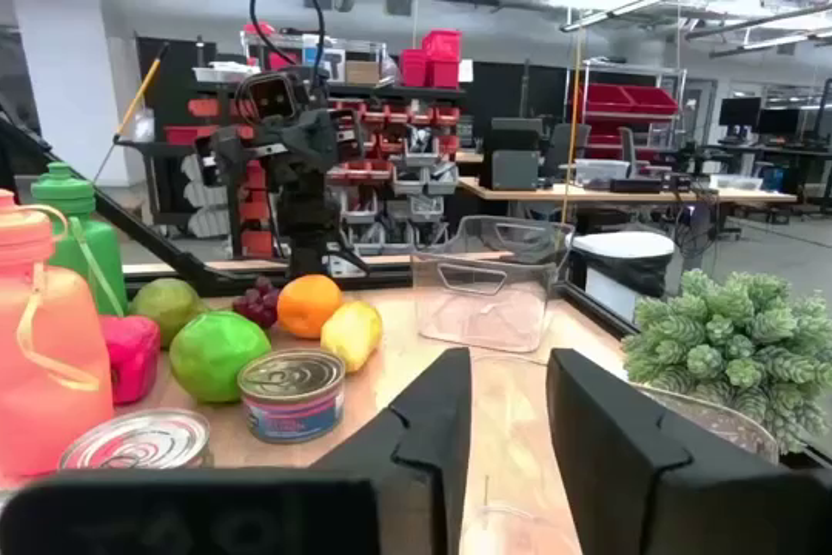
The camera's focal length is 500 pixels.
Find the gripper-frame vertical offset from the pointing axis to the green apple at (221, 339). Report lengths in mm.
Move 139 millimeters down.

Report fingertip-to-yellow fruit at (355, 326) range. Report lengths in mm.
Around 424 millimeters, I'd say.

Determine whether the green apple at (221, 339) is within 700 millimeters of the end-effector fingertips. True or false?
true

